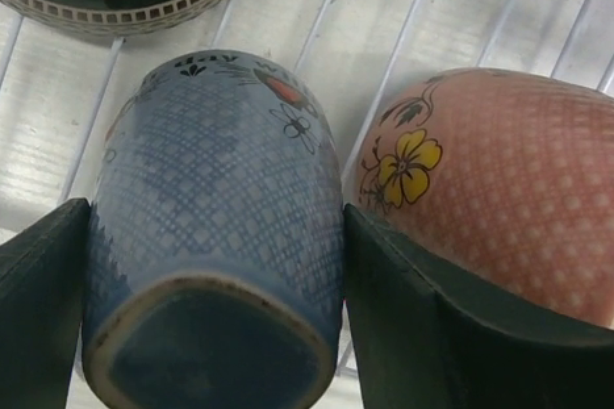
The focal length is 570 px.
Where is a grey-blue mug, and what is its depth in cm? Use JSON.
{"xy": [212, 317], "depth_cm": 10.4}
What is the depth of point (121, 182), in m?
0.126
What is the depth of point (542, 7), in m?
0.228
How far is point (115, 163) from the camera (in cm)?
13.4
